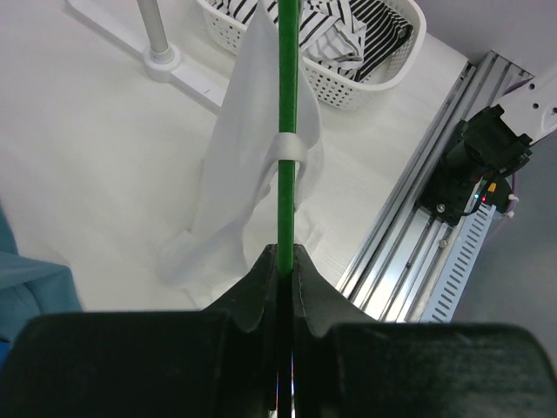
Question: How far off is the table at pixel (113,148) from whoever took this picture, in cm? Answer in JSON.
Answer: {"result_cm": 47.2}

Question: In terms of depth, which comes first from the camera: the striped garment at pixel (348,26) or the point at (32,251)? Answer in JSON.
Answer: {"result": "point at (32,251)"}

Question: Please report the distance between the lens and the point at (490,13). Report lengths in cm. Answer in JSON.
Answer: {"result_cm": 62.7}

